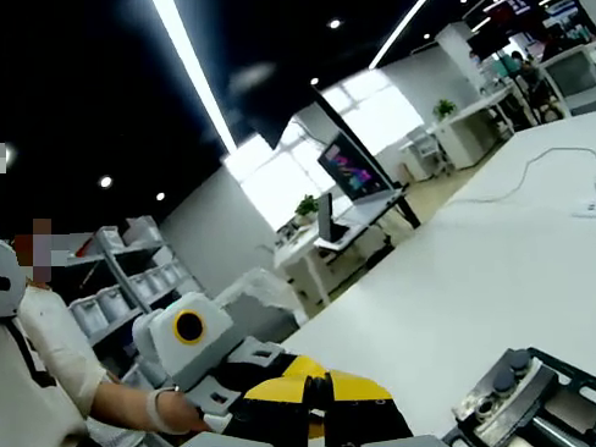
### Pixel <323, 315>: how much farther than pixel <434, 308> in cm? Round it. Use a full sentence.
Along the optical axis, pixel <323, 315> is offset behind pixel <434, 308> by 27 cm.

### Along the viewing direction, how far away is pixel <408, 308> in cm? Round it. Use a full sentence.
The range from the camera to pixel <408, 308> is 41 cm.

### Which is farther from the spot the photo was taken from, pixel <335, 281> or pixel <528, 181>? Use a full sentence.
Of pixel <335, 281> and pixel <528, 181>, the one sitting further away is pixel <335, 281>.

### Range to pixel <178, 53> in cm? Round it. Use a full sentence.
Relative to the camera, pixel <178, 53> sits at a depth of 135 cm.

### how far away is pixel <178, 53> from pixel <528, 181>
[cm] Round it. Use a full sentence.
The vector from pixel <528, 181> to pixel <178, 53> has a length of 195 cm.

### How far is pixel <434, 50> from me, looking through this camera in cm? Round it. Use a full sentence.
Pixel <434, 50> sits 415 cm from the camera.

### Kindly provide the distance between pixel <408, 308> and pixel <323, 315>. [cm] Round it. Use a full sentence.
Measured in 3D, the distance from pixel <408, 308> to pixel <323, 315> is 27 cm.

